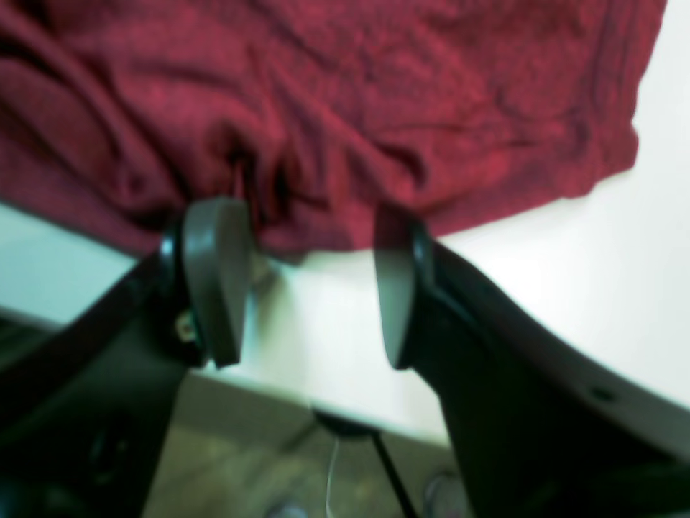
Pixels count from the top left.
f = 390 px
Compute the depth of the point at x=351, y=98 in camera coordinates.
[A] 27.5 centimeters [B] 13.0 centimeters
B
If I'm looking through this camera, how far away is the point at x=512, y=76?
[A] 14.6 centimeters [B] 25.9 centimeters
A
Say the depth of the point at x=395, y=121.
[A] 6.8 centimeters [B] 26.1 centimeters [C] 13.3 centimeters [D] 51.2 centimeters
C
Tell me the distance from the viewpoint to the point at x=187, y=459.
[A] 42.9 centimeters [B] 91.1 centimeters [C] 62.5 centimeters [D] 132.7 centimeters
B
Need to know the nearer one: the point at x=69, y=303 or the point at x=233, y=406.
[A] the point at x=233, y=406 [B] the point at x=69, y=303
B
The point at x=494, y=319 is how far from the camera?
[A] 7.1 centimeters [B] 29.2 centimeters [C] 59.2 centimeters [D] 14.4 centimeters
A
